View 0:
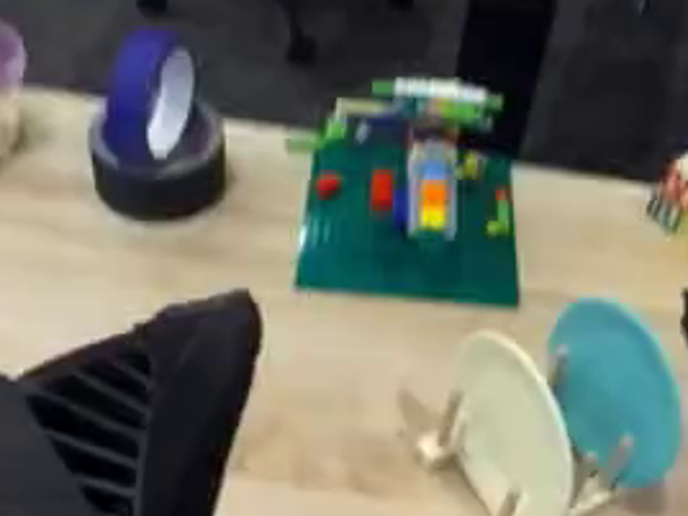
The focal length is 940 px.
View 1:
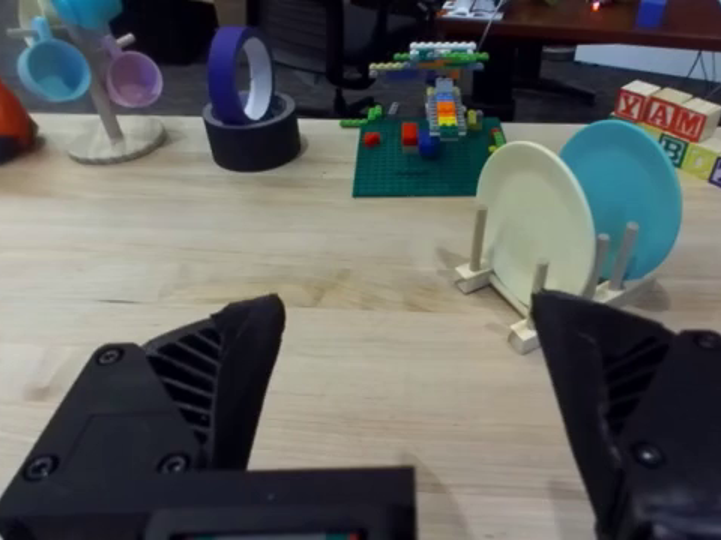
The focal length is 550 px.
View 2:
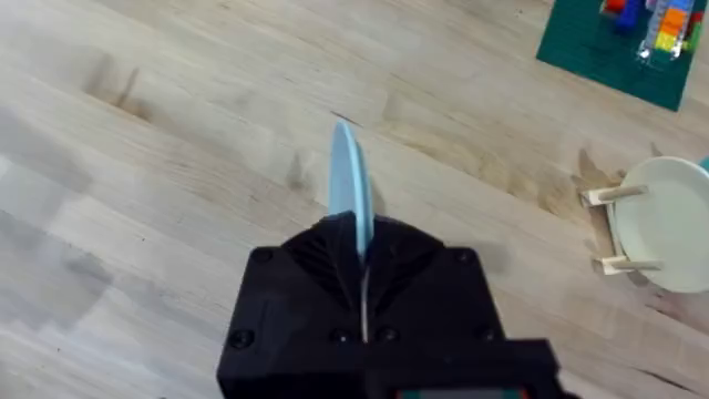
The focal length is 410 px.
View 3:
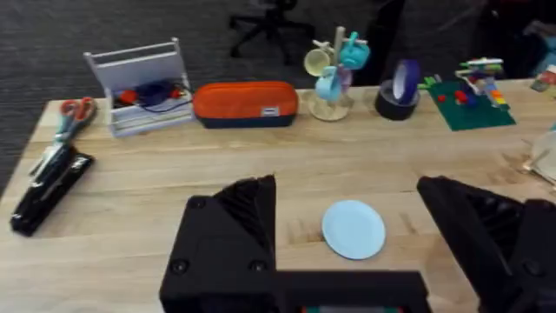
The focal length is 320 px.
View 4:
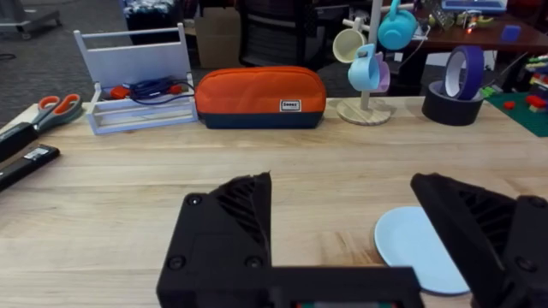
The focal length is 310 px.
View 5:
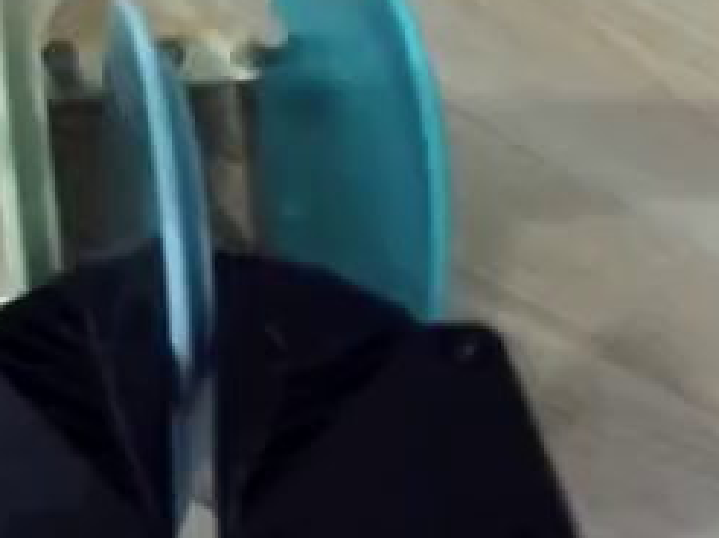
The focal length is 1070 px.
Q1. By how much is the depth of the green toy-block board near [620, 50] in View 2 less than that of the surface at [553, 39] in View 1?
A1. 764 millimetres

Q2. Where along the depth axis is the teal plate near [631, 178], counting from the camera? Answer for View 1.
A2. 357 millimetres

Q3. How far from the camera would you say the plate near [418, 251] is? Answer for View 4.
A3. 344 millimetres

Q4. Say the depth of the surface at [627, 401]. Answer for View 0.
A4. 528 millimetres

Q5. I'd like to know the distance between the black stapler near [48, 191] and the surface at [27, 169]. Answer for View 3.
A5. 122 millimetres

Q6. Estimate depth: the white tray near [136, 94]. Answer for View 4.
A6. 574 millimetres

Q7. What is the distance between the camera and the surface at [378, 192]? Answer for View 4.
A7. 425 millimetres

